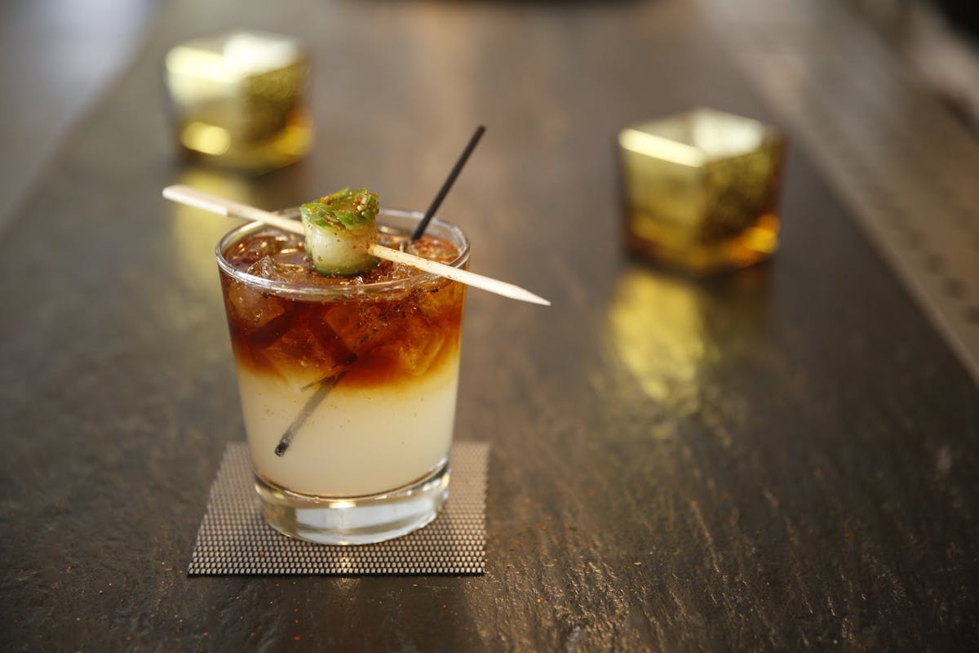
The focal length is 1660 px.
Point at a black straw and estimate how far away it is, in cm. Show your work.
Position in the image: (416, 236)
Endpoints: (281, 453), (484, 127)
Size in pixels = sqrt((484 - 281)^2 + (453 - 127)^2) = 384 px
Physical size ≈ 12.4 cm
Distance = focal length * physical size / size in pixels = 1660 * 12.4 / 384 = 53.6 cm
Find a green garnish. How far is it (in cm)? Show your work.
Position in the image: (342, 231)
Endpoints: (334, 273), (347, 189)
Size in pixels = sqrt((347 - 334)^2 + (273 - 189)^2) = 85 px
Physical size ≈ 2.7 cm
Distance = focal length * physical size / size in pixels = 1660 * 2.7 / 85 = 52.7 cm
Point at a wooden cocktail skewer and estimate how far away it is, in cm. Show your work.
Position in the image: (375, 250)
Endpoints: (163, 191), (548, 303)
Size in pixels = sqrt((548 - 163)^2 + (303 - 191)^2) = 401 px
Physical size ≈ 13.0 cm
Distance = focal length * physical size / size in pixels = 1660 * 13.0 / 401 = 53.8 cm
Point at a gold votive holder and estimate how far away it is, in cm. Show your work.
Position in the image: (701, 190)
Endpoints: (621, 155), (777, 221)
Size in pixels = sqrt((777 - 621)^2 + (221 - 155)^2) = 169 px
Physical size ≈ 8.3 cm
Distance = focal length * physical size / size in pixels = 1660 * 8.3 / 169 = 81.5 cm
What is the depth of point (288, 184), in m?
0.931
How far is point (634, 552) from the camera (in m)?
0.555
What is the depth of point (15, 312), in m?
0.733
